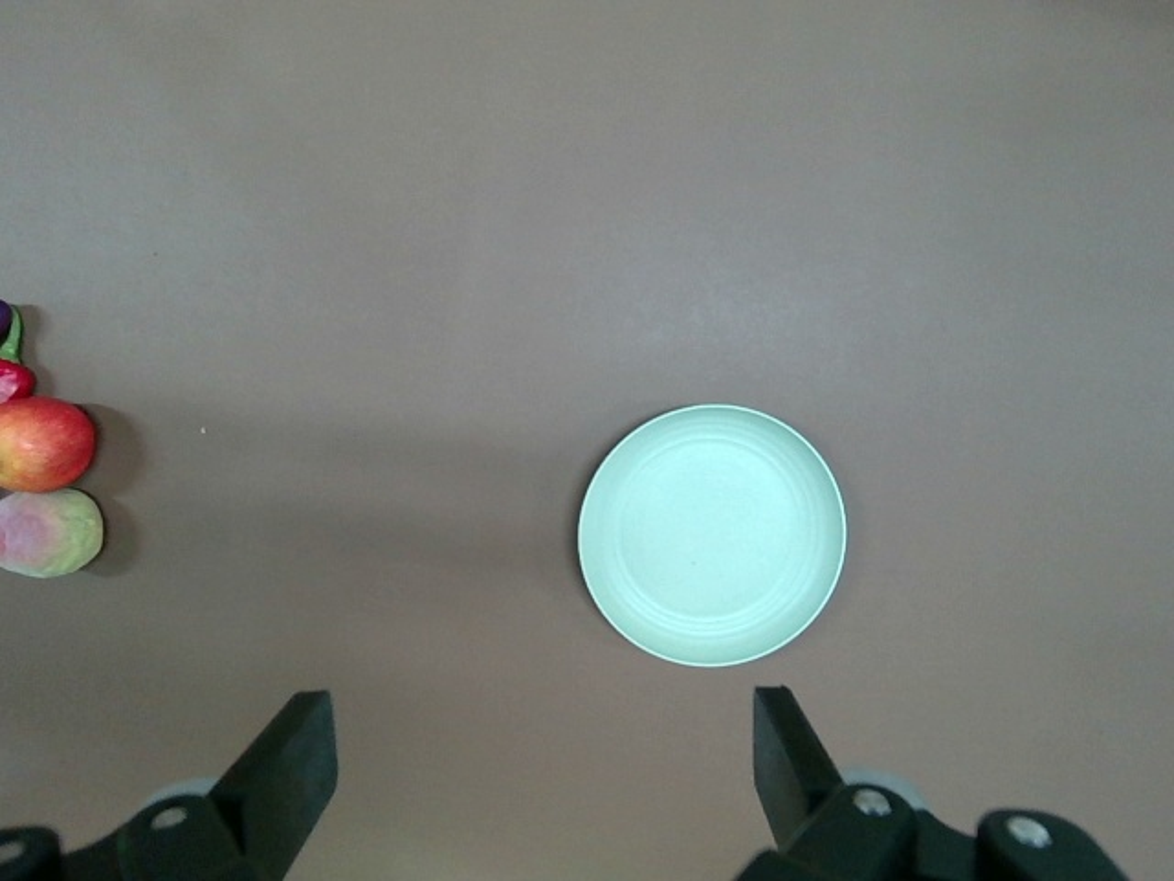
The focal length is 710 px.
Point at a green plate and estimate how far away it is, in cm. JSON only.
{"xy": [710, 518], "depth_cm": 61.0}
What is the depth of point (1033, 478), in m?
0.61
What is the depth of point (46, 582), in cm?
62.9
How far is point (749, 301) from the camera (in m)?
0.60
